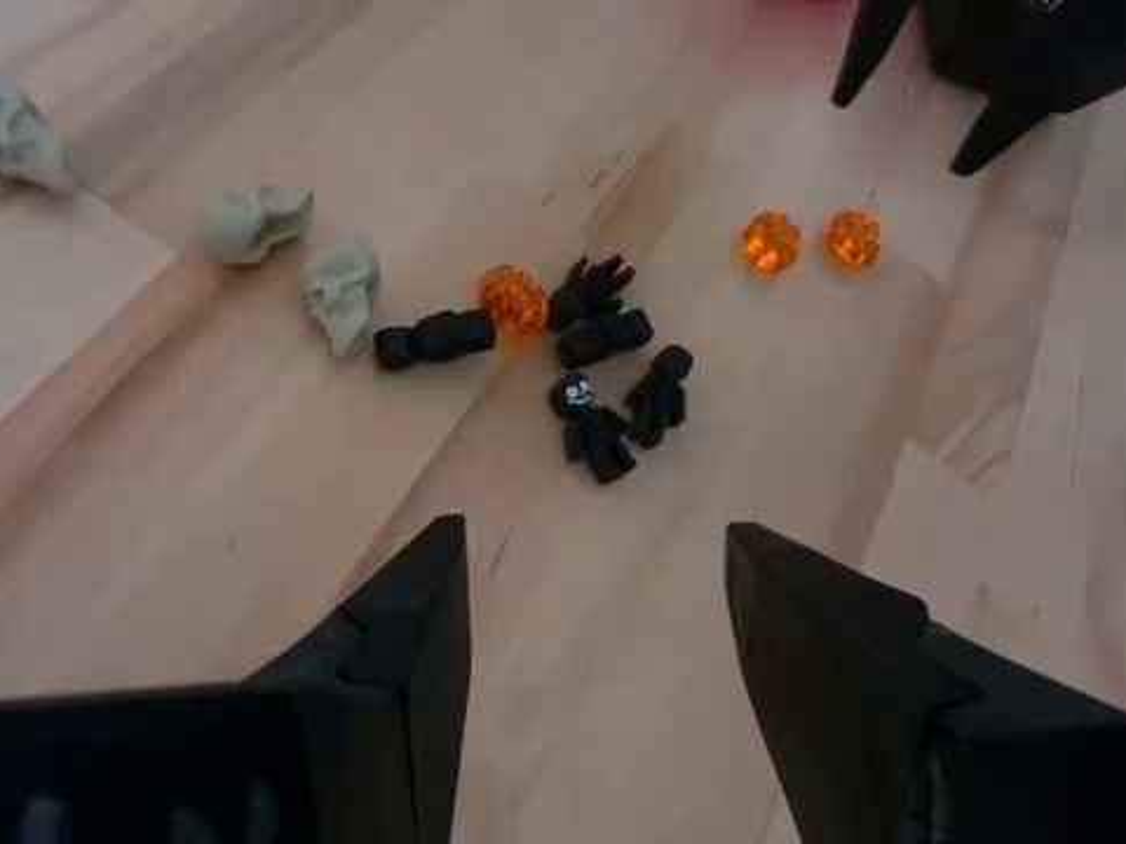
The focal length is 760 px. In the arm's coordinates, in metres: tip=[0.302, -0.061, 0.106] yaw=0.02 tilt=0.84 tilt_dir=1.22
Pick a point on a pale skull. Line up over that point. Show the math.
Pale skull: pixel (5, 137)
Going straight down, the gripper lands at: (452, 655)
Error right in the image: about -0.131 m
Error up in the image: about 0.122 m
Image right, in the arm's axes = (cos(yaw), sin(yaw)) = (cos(0.02), sin(0.02)) = (1.000, 0.020)
Image up, in the arm's axes = (-sin(yaw), cos(yaw)) = (-0.020, 1.000)
Move = error right * image right + error up * image up = -0.131 * (1.000, 0.020) + 0.122 * (-0.020, 1.000) = (-0.133, 0.119) m
Goal = tip + move = (0.302, -0.061) + (-0.133, 0.119) = (0.169, 0.058) m
Distance to move = sqrt((-0.133)^2 + 0.119^2) = 0.178 m
Lined up already (within 0.02 m)? 0.178 >= 0.02, so no
